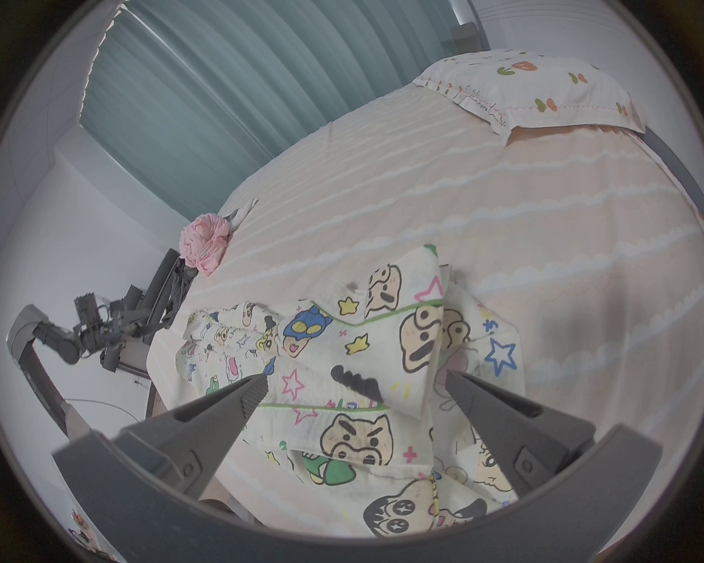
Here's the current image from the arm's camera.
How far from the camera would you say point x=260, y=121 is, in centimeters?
108.3 centimeters.

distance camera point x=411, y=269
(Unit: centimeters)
12.3 centimeters.

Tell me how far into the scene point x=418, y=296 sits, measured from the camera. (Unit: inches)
4.4 inches.

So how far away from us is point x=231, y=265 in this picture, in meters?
0.455 meters.

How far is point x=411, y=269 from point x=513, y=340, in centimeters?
9.6 centimeters.

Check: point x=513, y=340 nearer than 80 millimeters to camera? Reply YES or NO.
NO.

